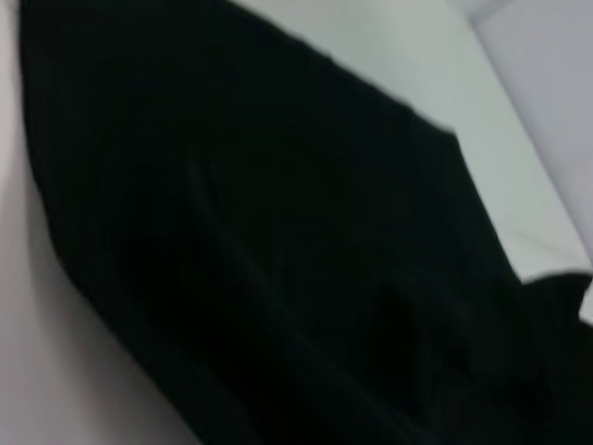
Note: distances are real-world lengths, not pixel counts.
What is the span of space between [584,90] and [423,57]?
14.77 inches

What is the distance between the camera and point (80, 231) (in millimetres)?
242

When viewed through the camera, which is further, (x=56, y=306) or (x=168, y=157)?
(x=168, y=157)

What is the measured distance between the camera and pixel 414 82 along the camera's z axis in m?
0.681

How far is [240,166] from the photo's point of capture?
346mm

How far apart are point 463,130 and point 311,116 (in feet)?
1.182

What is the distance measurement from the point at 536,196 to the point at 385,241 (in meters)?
0.507

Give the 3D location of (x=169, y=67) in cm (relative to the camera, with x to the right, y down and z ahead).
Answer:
(-7.3, -9.5, 34.0)

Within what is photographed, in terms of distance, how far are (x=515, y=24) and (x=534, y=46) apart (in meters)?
0.066

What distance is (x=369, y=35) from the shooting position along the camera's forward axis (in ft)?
2.109

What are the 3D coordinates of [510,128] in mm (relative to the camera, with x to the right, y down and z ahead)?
(357, -159, 925)

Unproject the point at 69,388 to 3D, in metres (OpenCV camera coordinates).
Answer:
(-0.082, 0.060, 0.211)

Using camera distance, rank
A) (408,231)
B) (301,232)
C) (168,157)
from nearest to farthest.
(168,157) → (301,232) → (408,231)

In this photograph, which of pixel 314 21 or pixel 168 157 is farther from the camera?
pixel 314 21

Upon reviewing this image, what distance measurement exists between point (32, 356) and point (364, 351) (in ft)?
0.658

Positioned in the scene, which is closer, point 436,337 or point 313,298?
point 313,298

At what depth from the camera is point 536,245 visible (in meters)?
0.725

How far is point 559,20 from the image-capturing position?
1012 mm

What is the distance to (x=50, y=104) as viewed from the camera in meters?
0.263

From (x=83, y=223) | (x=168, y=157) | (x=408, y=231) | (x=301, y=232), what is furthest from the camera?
(x=408, y=231)

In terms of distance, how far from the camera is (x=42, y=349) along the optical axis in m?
0.211

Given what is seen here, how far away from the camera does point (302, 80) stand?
45.9cm

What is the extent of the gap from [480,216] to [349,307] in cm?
30.7
